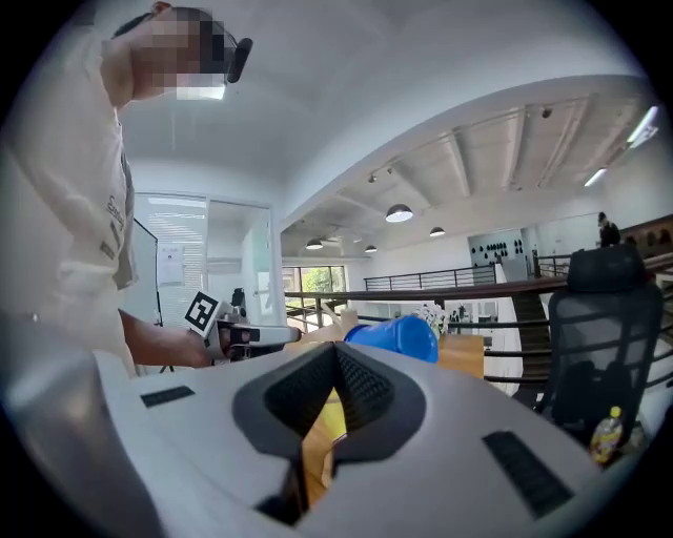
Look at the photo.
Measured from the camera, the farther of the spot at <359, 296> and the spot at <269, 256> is the spot at <269, 256>.
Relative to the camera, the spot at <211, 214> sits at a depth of 2.1 m.
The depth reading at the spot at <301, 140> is 2.3 m.
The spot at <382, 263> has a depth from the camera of 8.0 m.
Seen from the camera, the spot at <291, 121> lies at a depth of 2.0 m.
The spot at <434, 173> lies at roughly 3.9 m from the camera.
